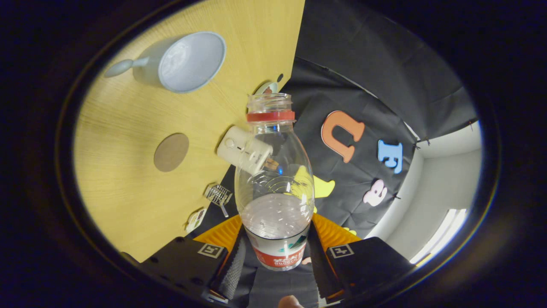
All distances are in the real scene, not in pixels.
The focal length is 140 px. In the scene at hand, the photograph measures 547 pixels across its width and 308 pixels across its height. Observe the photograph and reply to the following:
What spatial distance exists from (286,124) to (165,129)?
300mm

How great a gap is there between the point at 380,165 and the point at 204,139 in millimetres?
1234

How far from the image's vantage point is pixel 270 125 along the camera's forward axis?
9.0 centimetres

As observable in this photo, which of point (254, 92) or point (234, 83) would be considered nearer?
point (234, 83)

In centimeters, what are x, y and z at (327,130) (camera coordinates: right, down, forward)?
(32.6, -21.6, 86.2)

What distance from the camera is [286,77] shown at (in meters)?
0.70

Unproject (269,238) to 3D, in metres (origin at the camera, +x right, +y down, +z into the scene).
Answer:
(-0.007, 0.073, 0.095)

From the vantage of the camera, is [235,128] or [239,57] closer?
[239,57]

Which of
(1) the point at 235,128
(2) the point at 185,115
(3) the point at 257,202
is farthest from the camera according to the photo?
(1) the point at 235,128

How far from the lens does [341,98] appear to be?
0.85 metres

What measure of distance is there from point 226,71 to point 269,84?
0.833 ft

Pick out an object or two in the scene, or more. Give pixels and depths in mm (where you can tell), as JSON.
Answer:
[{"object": "small printed tag", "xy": [196, 220], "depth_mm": 603}, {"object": "round brown coaster", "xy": [171, 152], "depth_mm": 287}, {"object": "clear bottle", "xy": [273, 180]}, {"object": "grey cup", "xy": [184, 62]}, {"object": "wooden table", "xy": [128, 171]}]

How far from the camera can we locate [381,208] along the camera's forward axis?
3.210 ft

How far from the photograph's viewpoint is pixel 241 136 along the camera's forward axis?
495 mm

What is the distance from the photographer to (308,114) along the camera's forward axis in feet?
2.73

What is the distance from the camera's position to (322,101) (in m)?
0.84

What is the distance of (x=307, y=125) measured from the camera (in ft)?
2.76

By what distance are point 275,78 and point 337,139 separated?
23.40 inches
